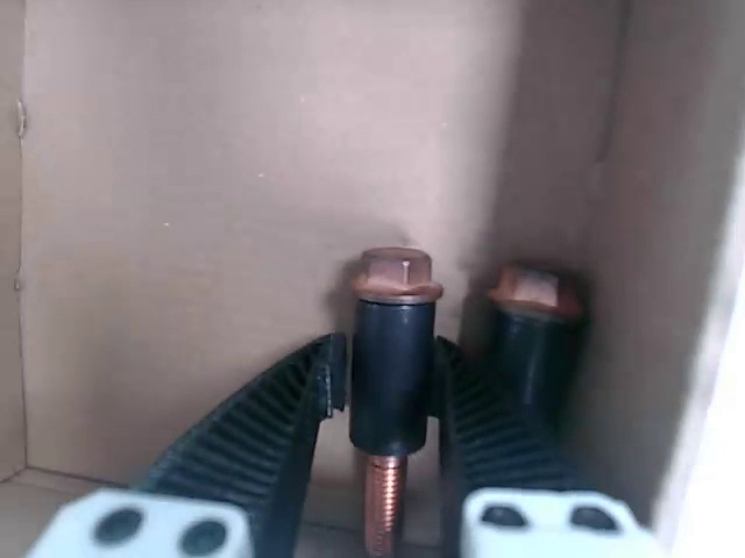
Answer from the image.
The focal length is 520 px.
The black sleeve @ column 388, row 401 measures 0.019 m across.
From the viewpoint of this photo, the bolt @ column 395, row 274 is 0.114 m away.
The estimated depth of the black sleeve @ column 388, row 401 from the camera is 0.119 m.
